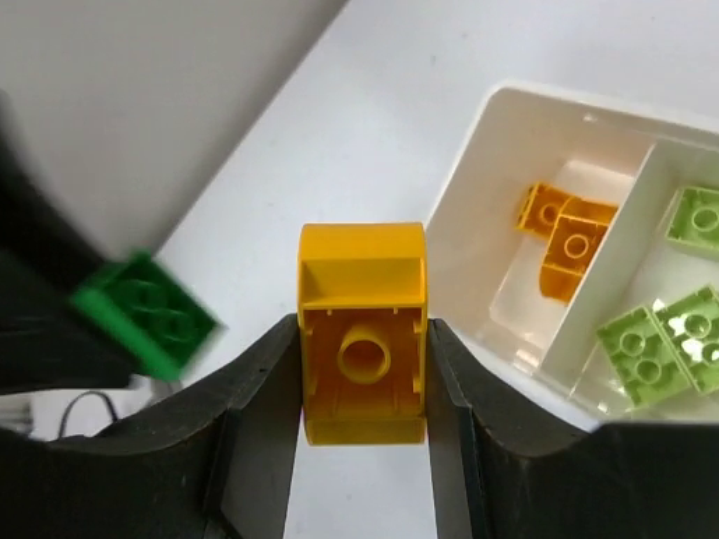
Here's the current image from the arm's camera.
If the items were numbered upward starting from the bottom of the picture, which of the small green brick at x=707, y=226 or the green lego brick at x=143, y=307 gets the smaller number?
the green lego brick
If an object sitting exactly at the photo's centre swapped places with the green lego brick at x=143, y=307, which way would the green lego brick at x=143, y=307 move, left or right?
right
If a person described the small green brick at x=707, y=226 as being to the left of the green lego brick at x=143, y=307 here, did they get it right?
no
